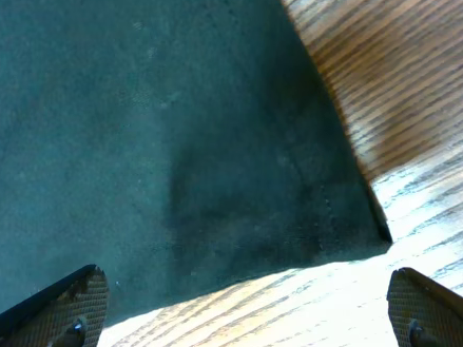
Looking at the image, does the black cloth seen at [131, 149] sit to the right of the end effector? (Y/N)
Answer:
N
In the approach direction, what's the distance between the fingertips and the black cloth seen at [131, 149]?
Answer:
roughly 5.3 cm
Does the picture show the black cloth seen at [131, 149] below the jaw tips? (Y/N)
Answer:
N
